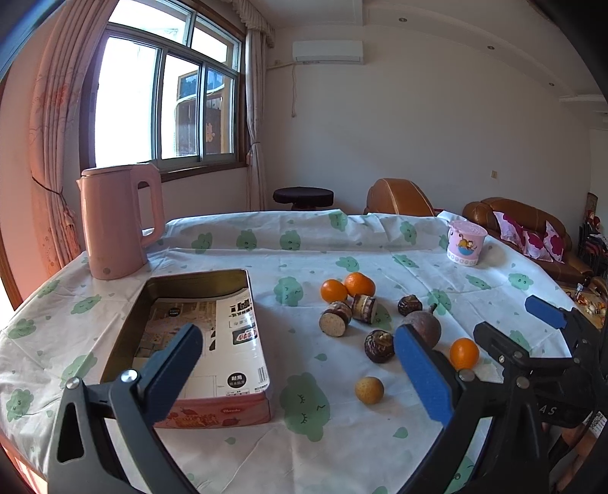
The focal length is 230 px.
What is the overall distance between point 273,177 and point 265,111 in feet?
2.67

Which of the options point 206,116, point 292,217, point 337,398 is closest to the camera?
point 337,398

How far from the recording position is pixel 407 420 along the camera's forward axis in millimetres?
152

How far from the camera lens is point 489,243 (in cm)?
44.3

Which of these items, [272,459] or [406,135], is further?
[406,135]

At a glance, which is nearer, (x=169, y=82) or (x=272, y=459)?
(x=272, y=459)

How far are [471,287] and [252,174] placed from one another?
2314 mm

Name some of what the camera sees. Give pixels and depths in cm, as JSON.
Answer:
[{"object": "tin", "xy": [125, 342], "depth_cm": 18.4}]

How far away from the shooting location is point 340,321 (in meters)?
0.25

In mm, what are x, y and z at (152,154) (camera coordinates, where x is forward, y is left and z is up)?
(1186, 947, 686)

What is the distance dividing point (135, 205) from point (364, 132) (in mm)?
2461

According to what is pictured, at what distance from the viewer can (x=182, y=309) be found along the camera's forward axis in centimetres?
29.0

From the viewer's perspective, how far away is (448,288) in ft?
1.14

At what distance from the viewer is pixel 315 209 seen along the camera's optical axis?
223.7 centimetres

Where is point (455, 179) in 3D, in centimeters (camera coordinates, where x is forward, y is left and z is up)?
(211.5, -182.9, 93.5)

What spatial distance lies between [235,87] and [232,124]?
0.42m

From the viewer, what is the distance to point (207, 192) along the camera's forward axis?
5.721 ft

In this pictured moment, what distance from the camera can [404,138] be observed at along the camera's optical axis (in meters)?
2.10
